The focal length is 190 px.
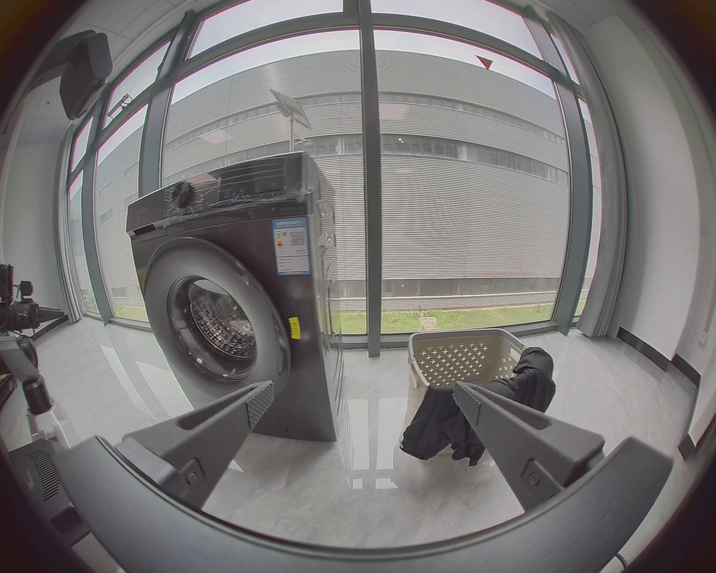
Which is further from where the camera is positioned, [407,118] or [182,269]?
[407,118]

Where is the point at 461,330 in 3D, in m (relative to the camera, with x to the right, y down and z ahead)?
(0.355, 0.153, 0.610)

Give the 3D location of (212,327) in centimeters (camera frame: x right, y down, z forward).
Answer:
(-44.9, 12.8, 50.3)

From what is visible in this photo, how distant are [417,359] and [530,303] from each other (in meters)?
1.16

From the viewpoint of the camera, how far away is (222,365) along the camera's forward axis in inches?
19.09

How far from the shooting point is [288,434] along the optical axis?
0.54 meters

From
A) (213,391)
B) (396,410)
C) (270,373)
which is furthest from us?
(396,410)

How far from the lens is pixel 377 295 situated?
3.046 ft

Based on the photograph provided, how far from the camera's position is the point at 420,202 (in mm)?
933

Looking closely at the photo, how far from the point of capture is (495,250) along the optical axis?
3.286ft

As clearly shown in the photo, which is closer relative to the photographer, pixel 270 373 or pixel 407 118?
pixel 270 373

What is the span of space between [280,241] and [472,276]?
108.5 centimetres

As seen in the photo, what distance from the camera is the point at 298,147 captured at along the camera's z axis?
85.1 centimetres

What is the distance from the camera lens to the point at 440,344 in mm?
618

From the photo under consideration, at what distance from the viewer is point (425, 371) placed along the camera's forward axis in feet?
2.12

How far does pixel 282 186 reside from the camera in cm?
31.7

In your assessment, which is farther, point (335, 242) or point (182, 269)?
point (335, 242)

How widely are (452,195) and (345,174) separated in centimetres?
57.2

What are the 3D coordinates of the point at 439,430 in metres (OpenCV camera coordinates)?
(0.191, 0.337, 0.367)

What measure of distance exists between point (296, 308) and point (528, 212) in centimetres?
139.6

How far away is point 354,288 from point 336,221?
37.0 centimetres

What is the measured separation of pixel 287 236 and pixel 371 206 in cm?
55.6

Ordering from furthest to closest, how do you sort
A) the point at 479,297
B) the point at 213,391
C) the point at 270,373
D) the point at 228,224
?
the point at 479,297 > the point at 213,391 > the point at 270,373 > the point at 228,224
